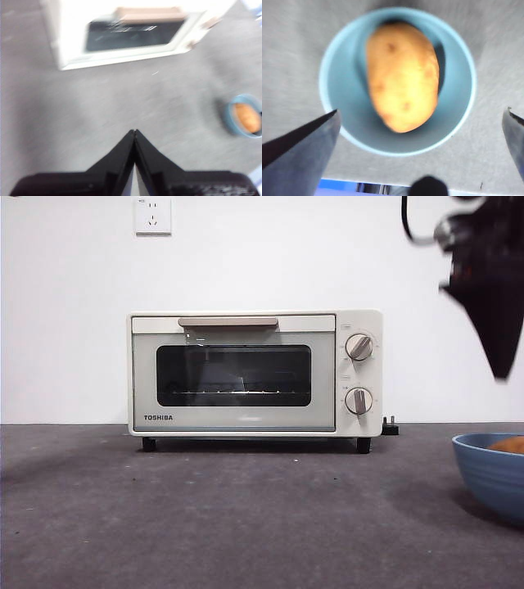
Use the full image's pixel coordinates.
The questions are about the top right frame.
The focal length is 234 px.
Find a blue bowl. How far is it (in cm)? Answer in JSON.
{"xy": [458, 102], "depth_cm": 20.8}
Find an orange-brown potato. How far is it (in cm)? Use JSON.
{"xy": [402, 77], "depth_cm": 18.0}
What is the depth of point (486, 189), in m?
0.284
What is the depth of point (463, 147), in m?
0.268
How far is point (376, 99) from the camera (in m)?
0.189
